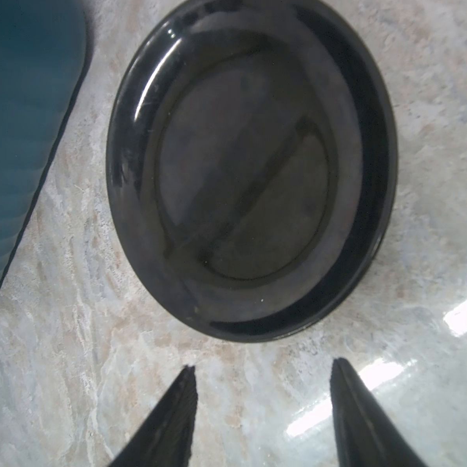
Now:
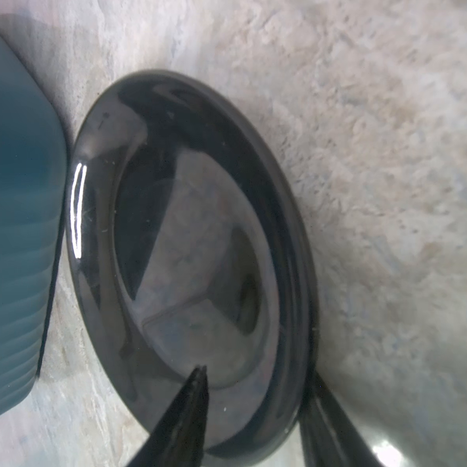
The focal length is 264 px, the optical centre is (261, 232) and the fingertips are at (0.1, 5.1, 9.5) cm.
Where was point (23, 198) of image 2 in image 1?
[44, 78]
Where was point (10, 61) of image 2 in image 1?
out of view
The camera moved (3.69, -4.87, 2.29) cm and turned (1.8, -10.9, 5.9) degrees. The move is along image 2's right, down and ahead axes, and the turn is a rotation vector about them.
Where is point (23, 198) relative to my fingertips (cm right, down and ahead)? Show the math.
In image 1: (44, 78)
Lens distortion: small
Corrected for the turn = (44, 78) rotated by (-1.8, 10.9, -5.9) degrees = (108, 124)
Shift in x = 108 - 23 = 85 px
Pixels from centre = 108 - 261 = -153 px
Depth = (focal length × move right - pixels from centre × move ahead) / shift = (264 × 3.69 - (-153) × 2.29) / 85 = (974.16 - (-350.37)) / 85 = 1324.53 / 85 = 15.6 cm
Right of the camera = (x - centre x) × depth / focal length = (23 - 261) × 15.6 / 264 = -14.1 cm
Down from the camera = (y - centre y) × depth / focal length = (198 - 232) × 15.6 / 264 = -2.0 cm
Offset = (right, down, depth) - fingertips = (-14.1, -2.0, 15.6) - (0.1, 5.1, 9.5) = (-14.2, -7.1, 6.1) cm
Between the fingers? no
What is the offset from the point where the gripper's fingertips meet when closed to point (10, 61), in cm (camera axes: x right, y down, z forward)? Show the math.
In image 1: out of view, so can't triangulate
Depth by eye ≈ 16.6 cm
Right of the camera ≈ -15.8 cm
Down from the camera ≈ -10.1 cm
Offset = (right, down, depth) - fingertips = (-15.8, -10.1, 16.6) - (0.1, 5.1, 9.5) = (-15.9, -15.2, 7.1) cm
Between the fingers? no
